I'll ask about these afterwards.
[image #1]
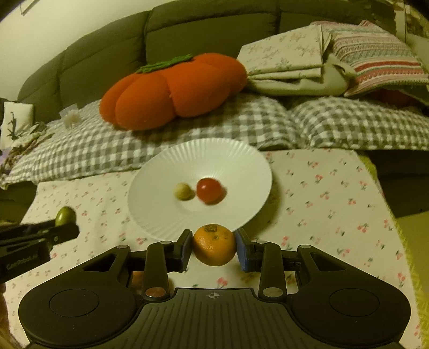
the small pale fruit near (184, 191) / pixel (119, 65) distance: 83 centimeters.
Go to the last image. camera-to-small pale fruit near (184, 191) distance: 31 centimeters.
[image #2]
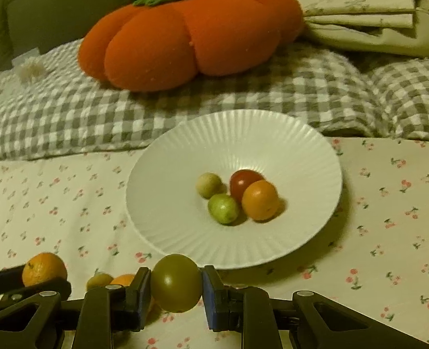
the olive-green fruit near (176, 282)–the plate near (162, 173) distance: 22 centimeters.
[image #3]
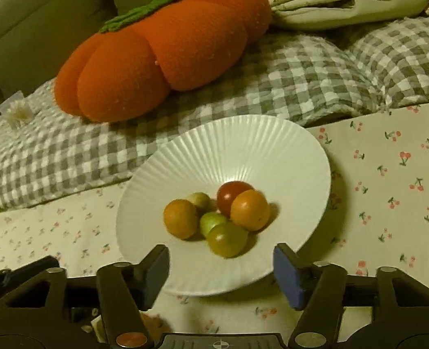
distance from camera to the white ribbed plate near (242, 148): 34 centimeters.
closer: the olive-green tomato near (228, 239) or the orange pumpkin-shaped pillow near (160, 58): The olive-green tomato.
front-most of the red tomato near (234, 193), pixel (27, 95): The red tomato near (234, 193).
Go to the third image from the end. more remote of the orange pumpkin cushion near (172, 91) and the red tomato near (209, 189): The orange pumpkin cushion.
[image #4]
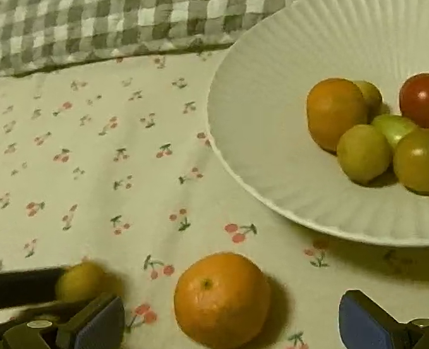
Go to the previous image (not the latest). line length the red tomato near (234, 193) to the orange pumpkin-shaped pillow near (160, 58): 19 centimeters.
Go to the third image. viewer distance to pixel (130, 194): 33 centimeters.
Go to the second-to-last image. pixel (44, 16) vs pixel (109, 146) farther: Pixel (44, 16).
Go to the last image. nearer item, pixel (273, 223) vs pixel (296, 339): Pixel (296, 339).
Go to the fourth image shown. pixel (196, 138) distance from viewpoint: 30 centimeters.
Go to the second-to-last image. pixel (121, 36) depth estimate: 38 centimeters.
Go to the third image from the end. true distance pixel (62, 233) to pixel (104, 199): 7 centimeters.
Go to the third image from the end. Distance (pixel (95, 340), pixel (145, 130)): 36 centimeters.
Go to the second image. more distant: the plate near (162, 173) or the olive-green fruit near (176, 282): The plate.
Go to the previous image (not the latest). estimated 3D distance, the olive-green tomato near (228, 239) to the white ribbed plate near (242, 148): 13 centimeters.
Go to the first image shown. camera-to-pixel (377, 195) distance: 23 centimeters.
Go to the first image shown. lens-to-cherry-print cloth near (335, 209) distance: 25 centimeters.
